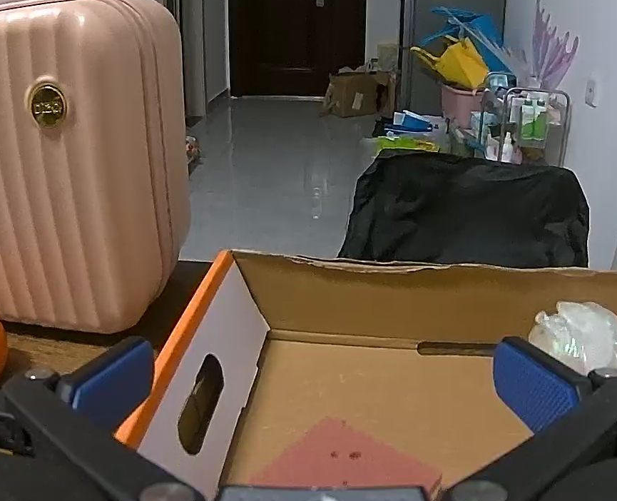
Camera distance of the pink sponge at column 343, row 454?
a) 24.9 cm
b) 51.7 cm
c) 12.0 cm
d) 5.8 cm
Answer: a
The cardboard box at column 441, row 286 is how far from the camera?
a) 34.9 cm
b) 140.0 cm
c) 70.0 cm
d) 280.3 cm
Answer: a
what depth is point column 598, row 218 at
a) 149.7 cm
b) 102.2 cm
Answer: a
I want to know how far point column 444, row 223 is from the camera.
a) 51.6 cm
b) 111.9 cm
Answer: b
